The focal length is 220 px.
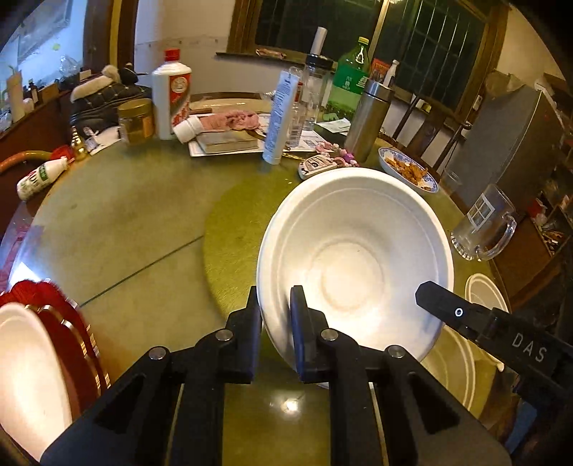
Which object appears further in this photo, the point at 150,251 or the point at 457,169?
the point at 457,169

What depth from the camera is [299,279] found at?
0.14 m

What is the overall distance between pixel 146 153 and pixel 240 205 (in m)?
0.26

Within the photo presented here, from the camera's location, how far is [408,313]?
130mm

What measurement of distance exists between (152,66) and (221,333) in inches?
77.97

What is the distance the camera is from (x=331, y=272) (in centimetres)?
15.3

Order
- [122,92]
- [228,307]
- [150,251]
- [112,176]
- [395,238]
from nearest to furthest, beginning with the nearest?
[395,238], [228,307], [150,251], [112,176], [122,92]

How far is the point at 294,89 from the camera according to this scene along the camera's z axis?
0.888 ft

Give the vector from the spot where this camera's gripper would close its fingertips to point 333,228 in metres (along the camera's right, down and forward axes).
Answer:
(0.041, -0.039, 0.021)

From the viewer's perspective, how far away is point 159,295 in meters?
0.21

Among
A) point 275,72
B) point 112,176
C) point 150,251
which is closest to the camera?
point 150,251

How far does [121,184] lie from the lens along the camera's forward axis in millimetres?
307

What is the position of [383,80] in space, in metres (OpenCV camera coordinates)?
(0.739, -1.060, 1.111)

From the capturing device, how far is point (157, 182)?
0.33 metres

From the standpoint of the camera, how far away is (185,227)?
28.1cm

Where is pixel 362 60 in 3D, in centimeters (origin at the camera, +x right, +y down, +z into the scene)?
(25.7, -51.6, 46.3)

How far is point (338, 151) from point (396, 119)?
1.27 metres

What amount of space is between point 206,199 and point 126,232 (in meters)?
0.13

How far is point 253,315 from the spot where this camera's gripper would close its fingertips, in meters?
0.04

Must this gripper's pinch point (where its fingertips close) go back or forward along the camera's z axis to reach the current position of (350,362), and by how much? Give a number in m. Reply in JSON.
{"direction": "back", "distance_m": 0.068}

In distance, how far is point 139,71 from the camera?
1161 millimetres

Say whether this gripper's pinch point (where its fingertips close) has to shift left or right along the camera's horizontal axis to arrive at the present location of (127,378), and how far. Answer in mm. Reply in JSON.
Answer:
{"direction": "left", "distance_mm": 48}

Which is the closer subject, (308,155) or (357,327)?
(357,327)

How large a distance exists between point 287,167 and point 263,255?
0.30 m

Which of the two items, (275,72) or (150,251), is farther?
(275,72)

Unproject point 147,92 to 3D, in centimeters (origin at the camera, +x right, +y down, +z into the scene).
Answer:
(-35.4, -39.3, 43.9)

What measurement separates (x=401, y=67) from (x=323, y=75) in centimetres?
140.2
